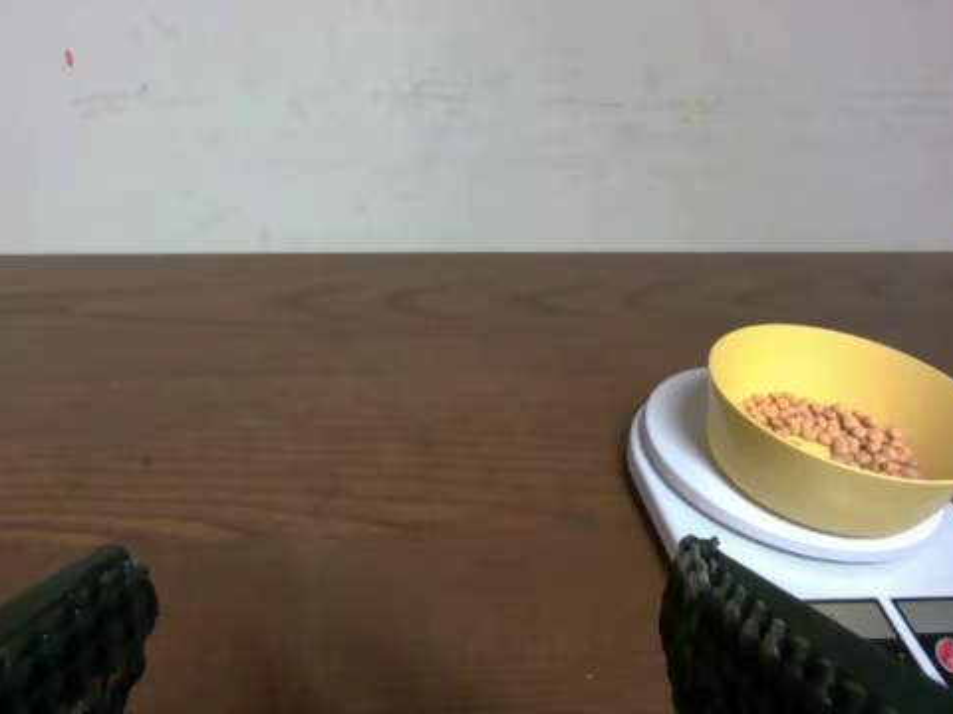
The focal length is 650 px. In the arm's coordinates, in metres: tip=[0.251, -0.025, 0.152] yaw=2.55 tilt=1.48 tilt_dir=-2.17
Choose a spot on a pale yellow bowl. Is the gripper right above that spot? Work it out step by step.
Pale yellow bowl: at (826, 498)
Where the gripper would land: below the image
Offset right in the image ≈ 0.176 m
Offset up in the image ≈ 0.133 m
Image right, in the arm's axes = (cos(yaw), sin(yaw)) = (cos(2.55), sin(2.55)) = (-0.830, 0.558)
Image up, in the arm's axes = (-sin(yaw), cos(yaw)) = (-0.558, -0.830)
Move = offset right · image right + offset up · image up = 0.176 · (-0.830, 0.558) + 0.133 · (-0.558, -0.830) = (-0.220, -0.012) m
New position = tip + move = (0.251, -0.025) + (-0.220, -0.012) = (0.031, -0.037) m
Length of the move = √((-0.220)² + (-0.012)²) = 0.220 m
Lined up (within 0.02 m)? 0.220 ≥ 0.02, so no
